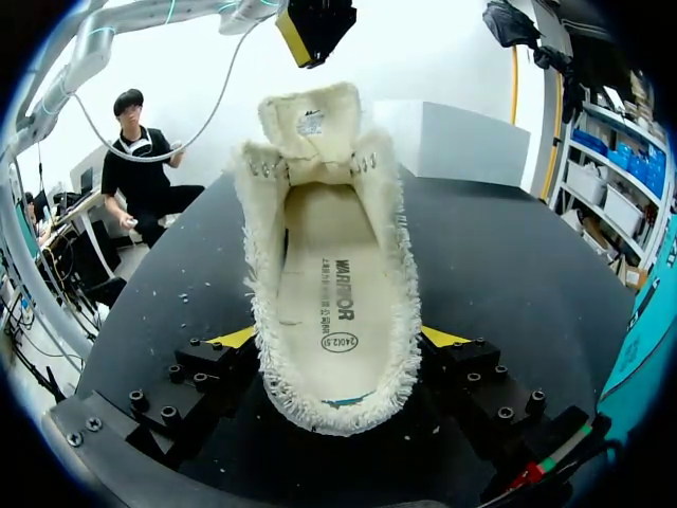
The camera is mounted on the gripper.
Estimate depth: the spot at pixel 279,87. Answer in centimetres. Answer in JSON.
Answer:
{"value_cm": 112.0}
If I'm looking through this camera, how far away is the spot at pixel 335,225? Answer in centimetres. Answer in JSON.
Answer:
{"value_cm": 15.9}
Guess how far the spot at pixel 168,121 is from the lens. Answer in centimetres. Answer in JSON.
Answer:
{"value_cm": 107.1}
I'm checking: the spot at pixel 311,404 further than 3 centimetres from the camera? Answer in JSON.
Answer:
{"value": true}
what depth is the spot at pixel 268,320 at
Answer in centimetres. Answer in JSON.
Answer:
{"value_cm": 8.9}
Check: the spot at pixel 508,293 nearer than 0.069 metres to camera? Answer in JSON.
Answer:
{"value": false}
